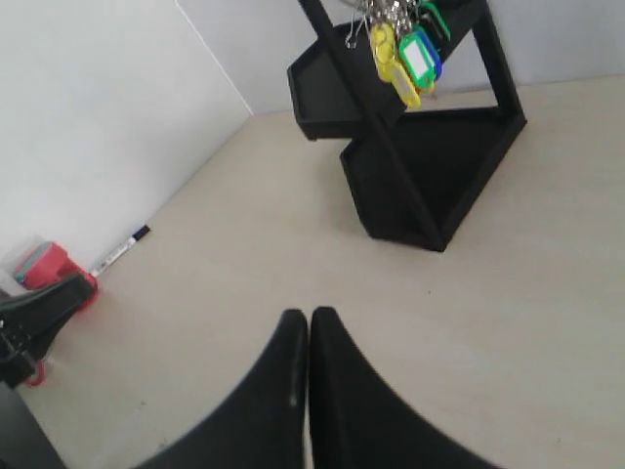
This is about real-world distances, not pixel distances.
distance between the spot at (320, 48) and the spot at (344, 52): 273 millimeters
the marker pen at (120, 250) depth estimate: 965 millimeters
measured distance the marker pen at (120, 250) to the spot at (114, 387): 383 millimeters
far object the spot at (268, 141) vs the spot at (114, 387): the spot at (268, 141)
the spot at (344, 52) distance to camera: 404 millimeters
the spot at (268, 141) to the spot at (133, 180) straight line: 290 millimeters
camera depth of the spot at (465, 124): 654 millimeters
